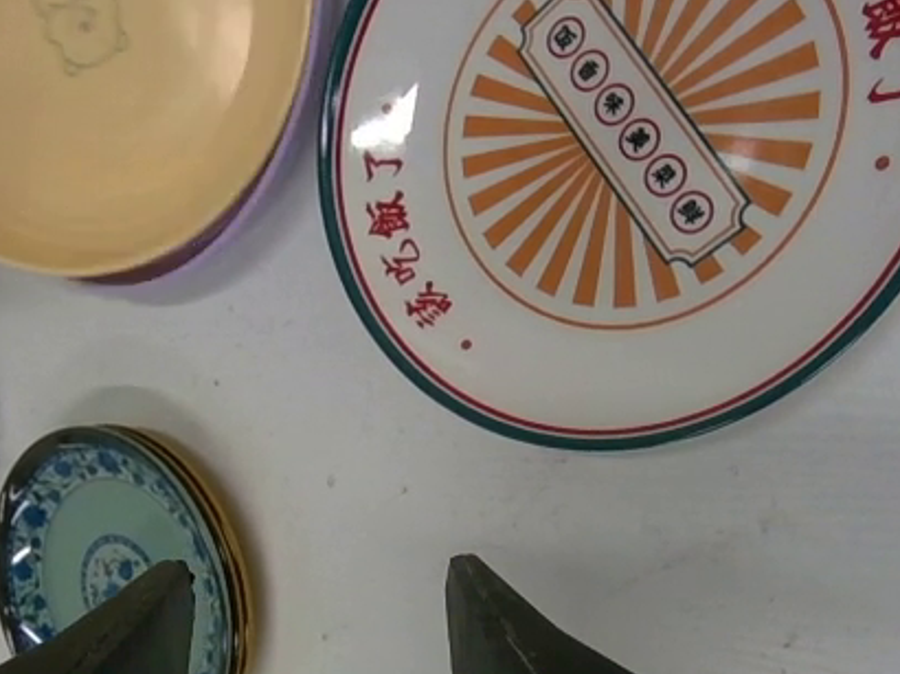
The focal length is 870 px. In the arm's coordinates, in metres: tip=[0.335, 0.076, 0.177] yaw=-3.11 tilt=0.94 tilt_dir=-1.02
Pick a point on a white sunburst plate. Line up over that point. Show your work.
White sunburst plate: pixel (639, 170)
Going straight down, the gripper lands at: (603, 484)
Gap right in the picture ≈ 0.016 m
Gap up in the picture ≈ 0.091 m
Picture right, in the arm's axes = (cos(yaw), sin(yaw)) = (cos(-3.11), sin(-3.11)) = (-1.000, -0.032)
Picture up, in the arm's axes = (-sin(yaw), cos(yaw)) = (0.032, -1.000)
Move = gap right × picture right + gap up × picture up = 0.016 × (-1.000, -0.032) + 0.091 × (0.032, -1.000) = (-0.013, -0.092) m
New position = tip + move = (0.335, 0.076) + (-0.013, -0.092) = (0.322, -0.016) m
Length of the move = √((-0.013)² + (-0.092)²) = 0.093 m
Lined up already (within 0.02 m)? 0.093 ≥ 0.02, so no
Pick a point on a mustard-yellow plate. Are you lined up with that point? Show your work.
Mustard-yellow plate: pixel (73, 93)
Going straight down, the gripper lands at: (603, 484)
Gap right in the picture ≈ -0.213 m
Gap up in the picture ≈ 0.154 m
Picture right, in the arm's axes = (cos(yaw), sin(yaw)) = (cos(-3.11), sin(-3.11)) = (-1.000, -0.032)
Picture up, in the arm's axes = (-sin(yaw), cos(yaw)) = (0.032, -1.000)
Move = gap right × picture right + gap up × picture up = -0.213 × (-1.000, -0.032) + 0.154 × (0.032, -1.000) = (0.218, -0.147) m
New position = tip + move = (0.335, 0.076) + (0.218, -0.147) = (0.553, -0.071) m
Length of the move = √(0.218² + (-0.147)²) = 0.263 m
Lined up (within 0.02 m)? 0.263 ≥ 0.02, so no
